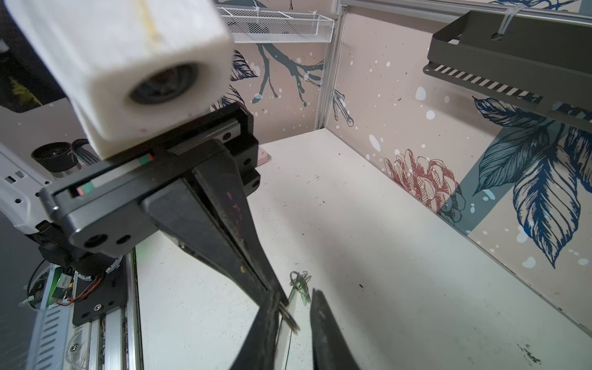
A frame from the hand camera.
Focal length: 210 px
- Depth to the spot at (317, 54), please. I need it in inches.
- About 30.0 in
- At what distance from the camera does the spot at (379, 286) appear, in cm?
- About 43.1 cm
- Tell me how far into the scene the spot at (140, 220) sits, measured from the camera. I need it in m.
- About 0.103 m
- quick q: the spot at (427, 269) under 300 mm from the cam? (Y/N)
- N
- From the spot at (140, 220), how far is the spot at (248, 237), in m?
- About 0.054 m
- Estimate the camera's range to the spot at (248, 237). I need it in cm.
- About 10.3 cm
